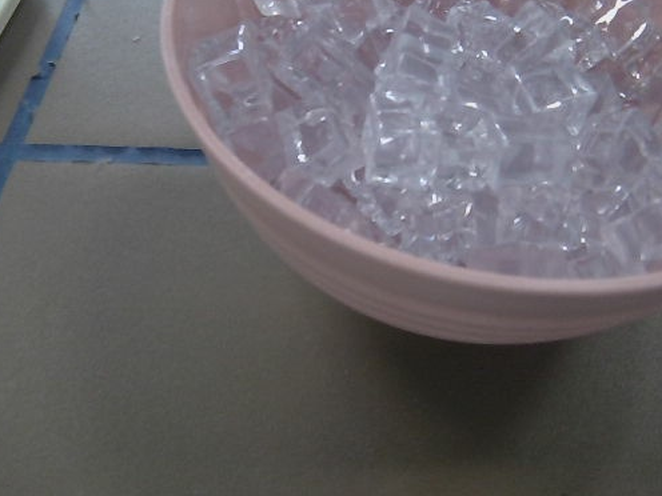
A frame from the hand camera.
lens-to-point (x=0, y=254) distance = 246 mm
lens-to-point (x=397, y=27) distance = 231 mm
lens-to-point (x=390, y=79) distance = 210 mm
